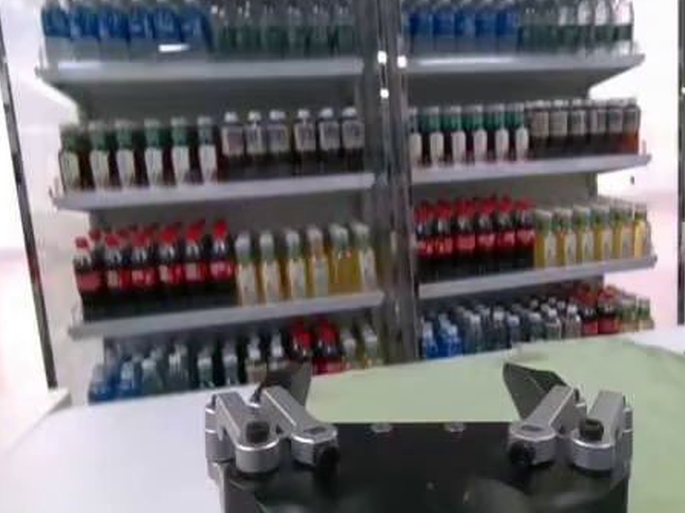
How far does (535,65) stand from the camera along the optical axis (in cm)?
104.0

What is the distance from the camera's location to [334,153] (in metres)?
1.00

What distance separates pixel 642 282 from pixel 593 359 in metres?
1.56

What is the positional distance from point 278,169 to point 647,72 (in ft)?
4.90

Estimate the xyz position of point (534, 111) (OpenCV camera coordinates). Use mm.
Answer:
(412, -313, 1058)

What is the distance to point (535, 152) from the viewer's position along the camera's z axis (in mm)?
1075

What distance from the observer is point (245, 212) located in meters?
1.15

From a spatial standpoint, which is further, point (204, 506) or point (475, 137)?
point (475, 137)

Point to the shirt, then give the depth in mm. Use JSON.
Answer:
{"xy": [684, 417], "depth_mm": 417}

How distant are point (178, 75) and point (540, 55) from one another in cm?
74.3

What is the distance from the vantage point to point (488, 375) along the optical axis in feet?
1.68

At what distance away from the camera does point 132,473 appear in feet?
1.34

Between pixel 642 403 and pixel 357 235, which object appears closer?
pixel 642 403

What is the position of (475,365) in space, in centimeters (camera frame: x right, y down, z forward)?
(14.4, 11.7, 53.6)

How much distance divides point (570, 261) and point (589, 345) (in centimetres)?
57.8

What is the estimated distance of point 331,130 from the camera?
3.254ft

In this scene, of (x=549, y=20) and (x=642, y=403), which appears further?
(x=549, y=20)

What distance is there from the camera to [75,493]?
1.288 feet
